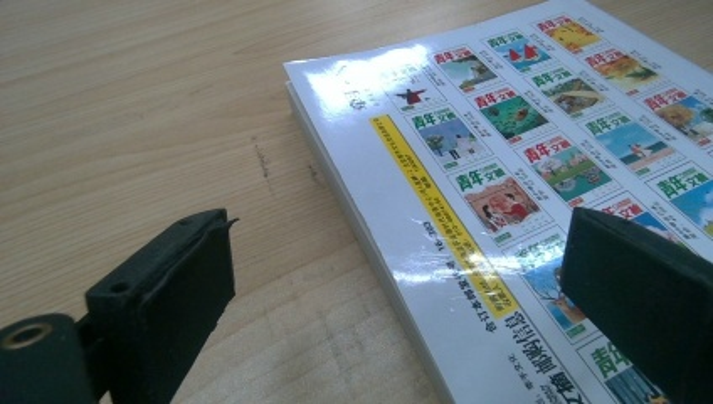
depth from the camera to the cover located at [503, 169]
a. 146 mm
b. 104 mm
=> a.
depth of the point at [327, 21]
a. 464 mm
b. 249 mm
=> b.
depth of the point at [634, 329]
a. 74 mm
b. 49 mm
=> a.
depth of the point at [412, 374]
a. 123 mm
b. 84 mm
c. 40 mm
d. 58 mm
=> a.
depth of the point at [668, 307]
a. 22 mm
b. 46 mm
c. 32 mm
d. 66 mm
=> d.
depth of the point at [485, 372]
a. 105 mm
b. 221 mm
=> a.
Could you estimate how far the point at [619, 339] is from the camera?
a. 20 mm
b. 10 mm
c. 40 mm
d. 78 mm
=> d.
